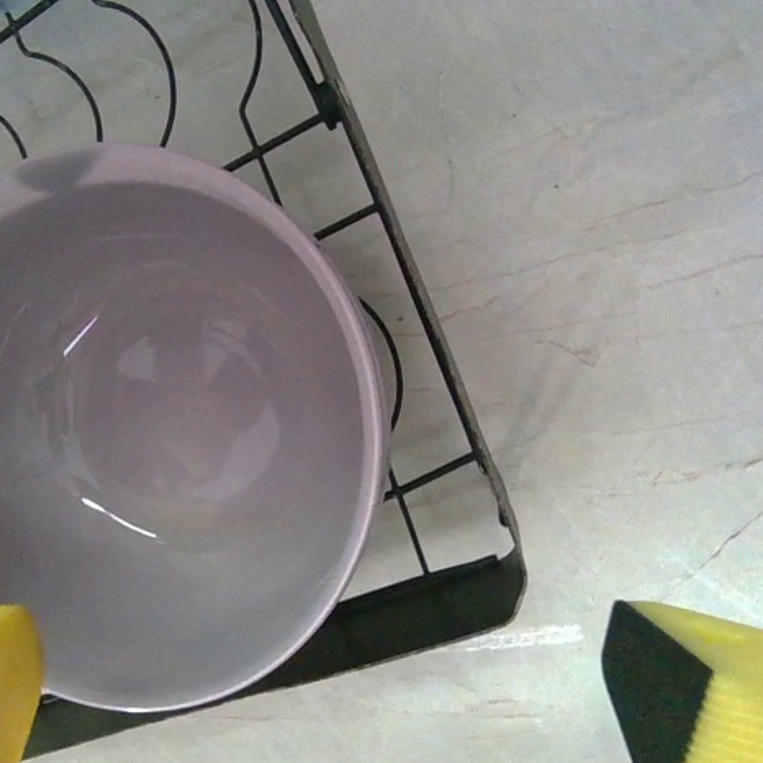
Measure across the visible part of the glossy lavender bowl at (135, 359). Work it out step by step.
Real size ≈ 15.0 cm
Edges: (23, 163), (248, 682)
Size in pixels = √((248 - 23)² + (682 - 163)²) = 566 px
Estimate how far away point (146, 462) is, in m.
0.25
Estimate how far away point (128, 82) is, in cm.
26.1
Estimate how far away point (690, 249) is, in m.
0.21
